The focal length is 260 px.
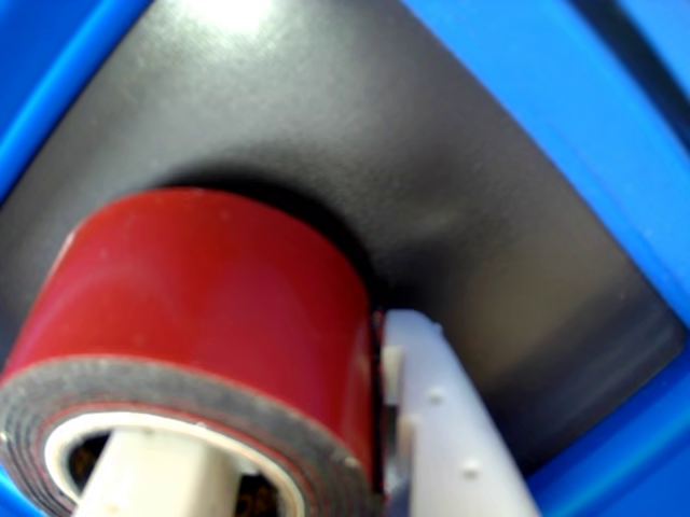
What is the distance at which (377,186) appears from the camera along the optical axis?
0.106 meters

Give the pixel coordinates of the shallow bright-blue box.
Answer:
(603, 117)

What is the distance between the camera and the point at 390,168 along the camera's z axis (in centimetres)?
10.4
